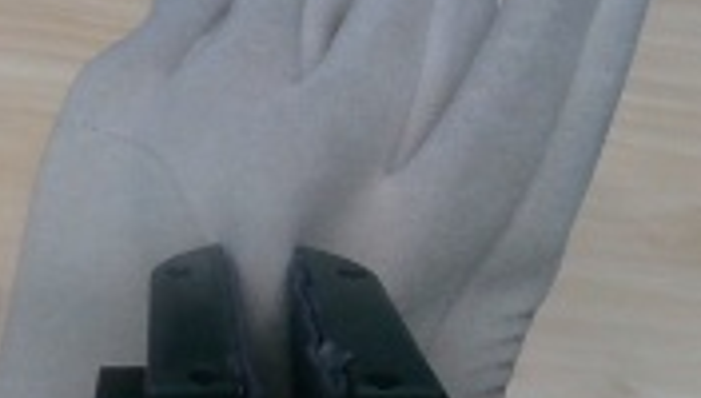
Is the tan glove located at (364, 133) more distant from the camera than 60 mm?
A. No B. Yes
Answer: B. Yes
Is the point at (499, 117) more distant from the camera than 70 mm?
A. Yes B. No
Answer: A. Yes
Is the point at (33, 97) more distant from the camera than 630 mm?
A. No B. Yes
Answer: A. No
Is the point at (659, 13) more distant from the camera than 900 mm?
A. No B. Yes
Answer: A. No
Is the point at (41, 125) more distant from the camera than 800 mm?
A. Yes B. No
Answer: B. No
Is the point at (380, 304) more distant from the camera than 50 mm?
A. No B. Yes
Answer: B. Yes
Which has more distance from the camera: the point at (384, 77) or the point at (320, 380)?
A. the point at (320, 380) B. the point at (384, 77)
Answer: B. the point at (384, 77)
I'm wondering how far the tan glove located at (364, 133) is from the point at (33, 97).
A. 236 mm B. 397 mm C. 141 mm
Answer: A. 236 mm
